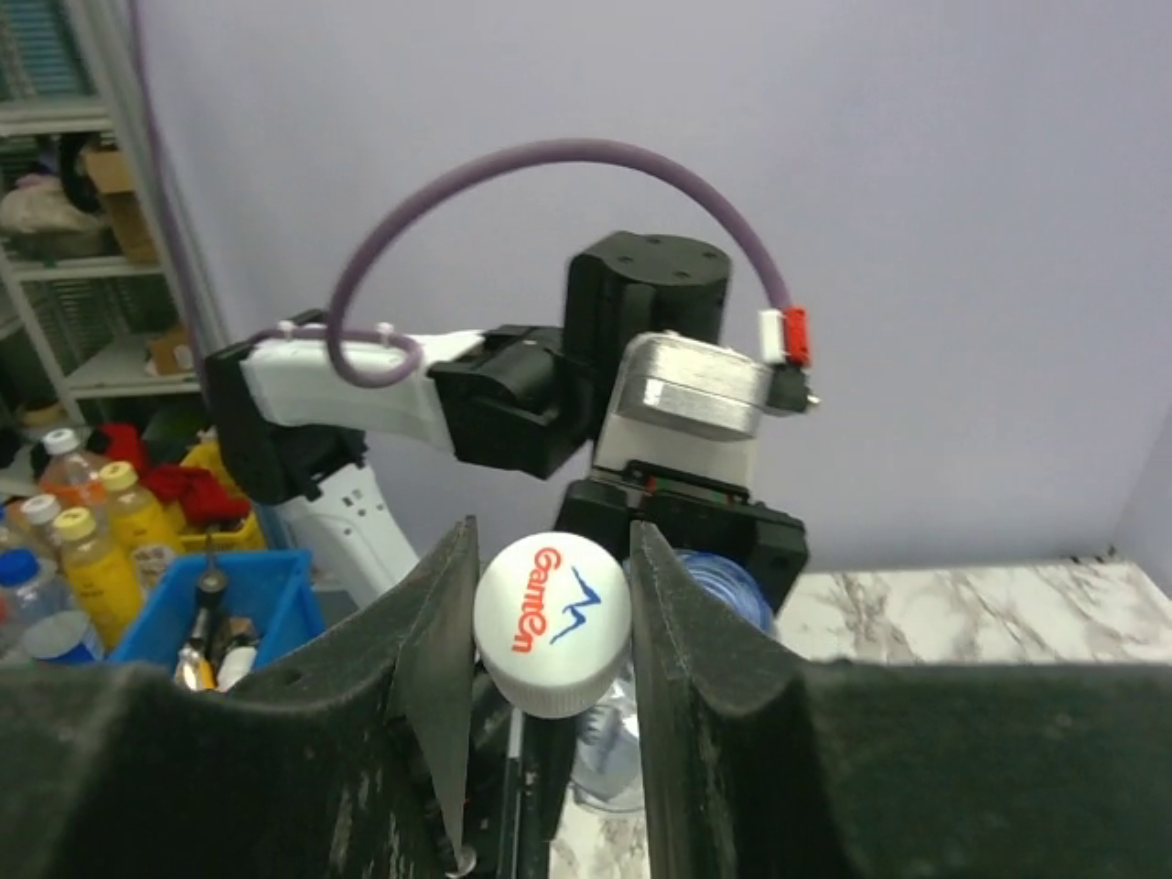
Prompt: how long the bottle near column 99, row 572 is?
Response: 12.9 cm

